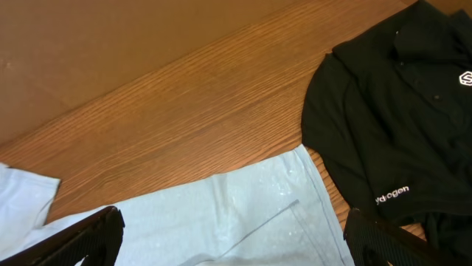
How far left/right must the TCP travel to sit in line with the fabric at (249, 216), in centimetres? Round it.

right: 2

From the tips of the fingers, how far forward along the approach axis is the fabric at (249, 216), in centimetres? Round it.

18

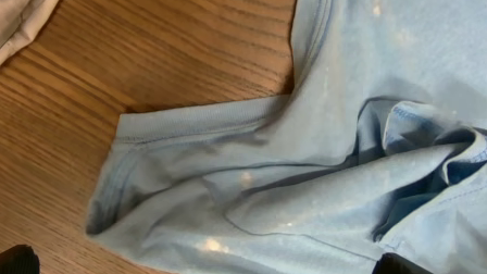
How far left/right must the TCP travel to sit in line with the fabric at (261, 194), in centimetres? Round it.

right: 4

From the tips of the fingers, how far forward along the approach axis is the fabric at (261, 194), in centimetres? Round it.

12

